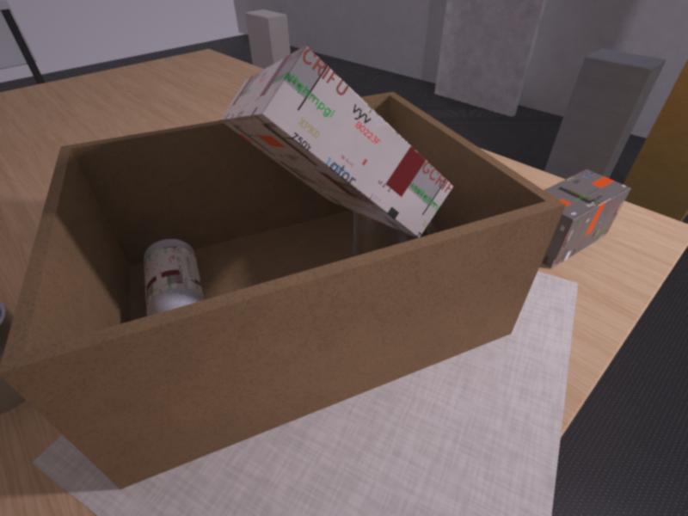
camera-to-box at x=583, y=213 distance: 474 millimetres
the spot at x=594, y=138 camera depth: 1730 millimetres
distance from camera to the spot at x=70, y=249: 334 millimetres
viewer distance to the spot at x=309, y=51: 259 millimetres
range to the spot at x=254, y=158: 504 millimetres
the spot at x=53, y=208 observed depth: 332 millimetres
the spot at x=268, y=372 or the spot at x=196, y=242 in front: the spot at x=268, y=372
